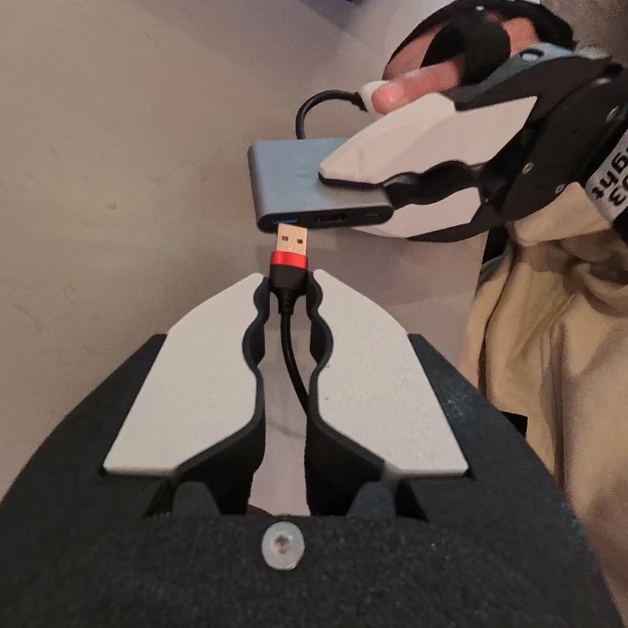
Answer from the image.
### Taking 260 mm as the threshold, is the USB plug at x=290, y=250 beyond it from the camera? Reply YES or NO.
NO.

### Measure how far the grey hub at x=287, y=178 and point x=540, y=249 are from each other. Report lengths in mm.
Roughly 396 mm.

### Give the depth of the grey hub at x=287, y=178 relative to the camera. Report lengths in mm.
Roughly 150 mm.

### Distance from camera: which is greater, point x=505, y=165 or point x=540, y=249?
Point x=540, y=249.

### Judging from the image, how far is point x=461, y=160 from the USB plug at x=290, y=250? Report lengths in mm.
Roughly 91 mm.

### Which of these two is further from the camera: point x=171, y=82, point x=461, y=160?
Point x=171, y=82.

### How far away does point x=383, y=55 sit from the point where this was shot? Report lengths in mm.
Roughly 295 mm.

